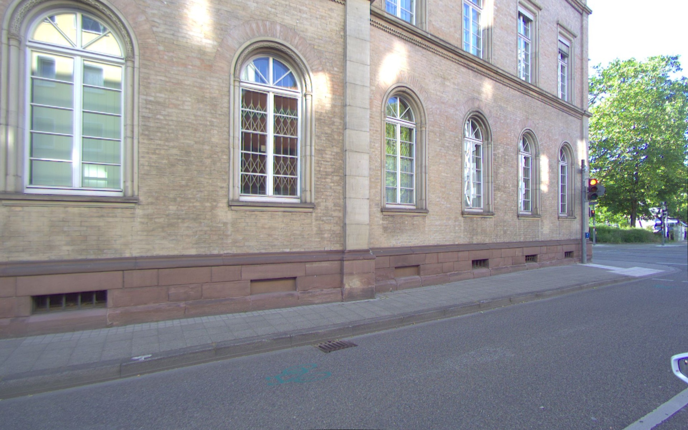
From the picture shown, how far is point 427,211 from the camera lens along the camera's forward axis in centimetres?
884

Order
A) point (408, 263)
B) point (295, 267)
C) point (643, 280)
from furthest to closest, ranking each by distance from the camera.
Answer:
point (643, 280)
point (408, 263)
point (295, 267)

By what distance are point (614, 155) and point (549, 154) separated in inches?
975

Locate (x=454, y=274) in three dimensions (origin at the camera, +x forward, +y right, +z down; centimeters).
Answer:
(931, 284, 144)

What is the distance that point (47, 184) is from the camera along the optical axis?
16.3 feet

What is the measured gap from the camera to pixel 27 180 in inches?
195

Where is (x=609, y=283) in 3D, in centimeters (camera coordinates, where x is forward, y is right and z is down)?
(955, 711, 172)

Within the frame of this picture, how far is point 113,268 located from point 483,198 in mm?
9349

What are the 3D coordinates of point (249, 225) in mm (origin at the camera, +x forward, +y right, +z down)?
(6119, -1686, 129)

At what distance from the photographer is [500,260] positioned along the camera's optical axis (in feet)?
35.4

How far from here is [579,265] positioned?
12.5 meters

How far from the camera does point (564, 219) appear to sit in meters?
13.8

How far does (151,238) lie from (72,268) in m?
1.01

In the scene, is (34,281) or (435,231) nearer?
(34,281)

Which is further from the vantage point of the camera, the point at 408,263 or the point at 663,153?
the point at 663,153

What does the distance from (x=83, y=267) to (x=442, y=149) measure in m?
7.87

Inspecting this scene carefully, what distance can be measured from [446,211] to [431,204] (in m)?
0.66

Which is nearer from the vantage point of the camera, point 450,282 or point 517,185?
point 450,282

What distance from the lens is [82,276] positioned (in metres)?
4.96

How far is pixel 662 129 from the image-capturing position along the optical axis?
26109 mm

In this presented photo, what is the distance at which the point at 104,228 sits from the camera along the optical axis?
5.12 m

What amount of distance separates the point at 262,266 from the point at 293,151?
225 cm

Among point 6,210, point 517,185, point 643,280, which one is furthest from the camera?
point 517,185
